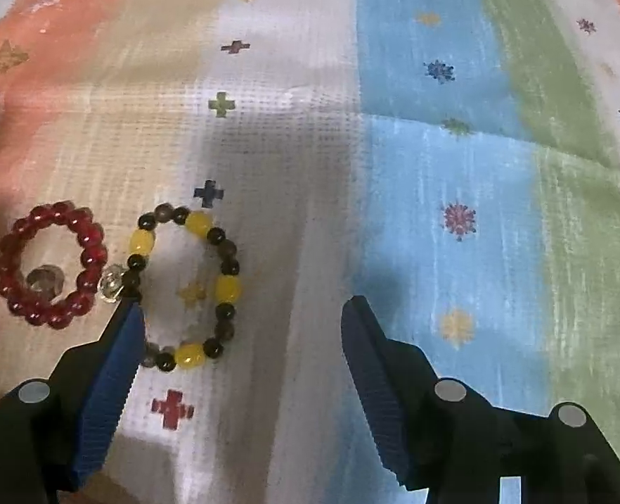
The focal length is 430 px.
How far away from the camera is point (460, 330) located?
212 mm

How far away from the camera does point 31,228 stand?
0.211 meters

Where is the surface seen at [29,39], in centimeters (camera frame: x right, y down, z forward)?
(-22.4, -16.9, 26.4)

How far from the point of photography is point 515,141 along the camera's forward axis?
253 mm

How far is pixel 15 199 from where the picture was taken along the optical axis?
21.7cm

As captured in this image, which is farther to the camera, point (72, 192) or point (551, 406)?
point (72, 192)

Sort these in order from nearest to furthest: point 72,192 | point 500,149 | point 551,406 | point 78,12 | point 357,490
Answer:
point 357,490
point 551,406
point 72,192
point 500,149
point 78,12

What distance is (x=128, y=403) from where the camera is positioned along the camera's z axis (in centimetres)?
18.7

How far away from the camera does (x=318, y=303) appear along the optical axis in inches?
8.25

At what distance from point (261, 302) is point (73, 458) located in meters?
0.148

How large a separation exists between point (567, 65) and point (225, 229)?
12.22 inches

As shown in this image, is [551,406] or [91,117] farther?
[91,117]

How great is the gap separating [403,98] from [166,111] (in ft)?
0.490

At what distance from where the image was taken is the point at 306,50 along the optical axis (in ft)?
0.887

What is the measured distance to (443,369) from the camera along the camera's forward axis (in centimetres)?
20.3

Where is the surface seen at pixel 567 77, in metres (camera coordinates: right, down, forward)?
(0.217, -0.133, 0.289)

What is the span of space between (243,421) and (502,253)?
0.532ft

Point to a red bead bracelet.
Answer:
(51, 265)

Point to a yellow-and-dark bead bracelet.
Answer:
(192, 290)
